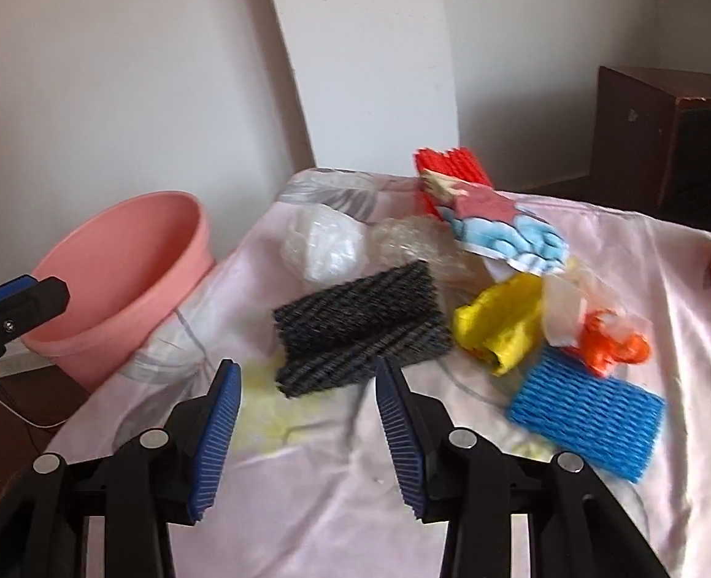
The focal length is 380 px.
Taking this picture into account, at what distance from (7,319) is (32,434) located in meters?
1.031

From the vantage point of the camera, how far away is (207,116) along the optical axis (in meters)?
0.615

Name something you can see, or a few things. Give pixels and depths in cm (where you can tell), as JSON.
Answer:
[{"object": "blue foam net", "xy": [588, 417]}, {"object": "yellow wrapper", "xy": [498, 326], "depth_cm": 20.5}]

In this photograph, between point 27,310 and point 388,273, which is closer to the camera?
point 27,310

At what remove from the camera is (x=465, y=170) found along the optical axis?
0.976 ft

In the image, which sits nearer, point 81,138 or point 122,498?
point 122,498

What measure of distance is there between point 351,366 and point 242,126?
609 millimetres

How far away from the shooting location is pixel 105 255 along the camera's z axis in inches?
15.01

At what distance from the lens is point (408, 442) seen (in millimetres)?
85

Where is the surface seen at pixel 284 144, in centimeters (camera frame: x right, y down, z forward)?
(-13.4, -28.3, 69.4)

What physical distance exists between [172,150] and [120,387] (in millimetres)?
574

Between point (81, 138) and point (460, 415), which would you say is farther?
point (81, 138)

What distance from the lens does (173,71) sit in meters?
0.539

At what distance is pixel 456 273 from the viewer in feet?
0.761

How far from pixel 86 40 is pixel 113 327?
0.604 metres

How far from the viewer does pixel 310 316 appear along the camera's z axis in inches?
8.46

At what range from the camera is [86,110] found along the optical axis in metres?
0.525

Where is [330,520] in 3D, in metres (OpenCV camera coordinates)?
(-0.009, 0.112, 0.158)
